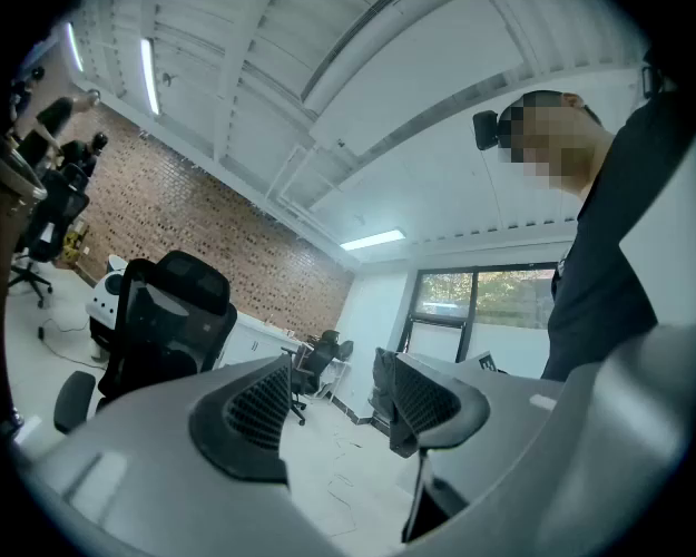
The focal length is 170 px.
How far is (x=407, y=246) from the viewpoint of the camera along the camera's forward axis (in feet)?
9.636

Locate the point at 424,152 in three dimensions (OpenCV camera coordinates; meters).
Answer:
(0.745, -1.223, 1.316)

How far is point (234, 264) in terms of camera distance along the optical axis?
2333 mm

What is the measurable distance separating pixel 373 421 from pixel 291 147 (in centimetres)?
407.4

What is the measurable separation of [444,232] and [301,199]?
2408 millimetres

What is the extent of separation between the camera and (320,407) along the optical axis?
2.166 meters

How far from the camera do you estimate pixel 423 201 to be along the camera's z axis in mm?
1926

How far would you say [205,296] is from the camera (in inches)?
22.55

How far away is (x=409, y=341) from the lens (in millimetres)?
2507

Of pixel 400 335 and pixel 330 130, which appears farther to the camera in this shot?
pixel 400 335

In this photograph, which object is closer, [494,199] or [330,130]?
[330,130]

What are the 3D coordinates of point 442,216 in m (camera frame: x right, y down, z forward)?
(1.283, -0.837, 2.030)

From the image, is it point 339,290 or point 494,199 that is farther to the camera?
point 339,290

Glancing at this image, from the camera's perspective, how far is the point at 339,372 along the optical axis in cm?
263.4

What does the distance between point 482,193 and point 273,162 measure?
2825 mm

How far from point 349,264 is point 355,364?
6.646 ft

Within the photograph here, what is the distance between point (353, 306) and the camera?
3.367m
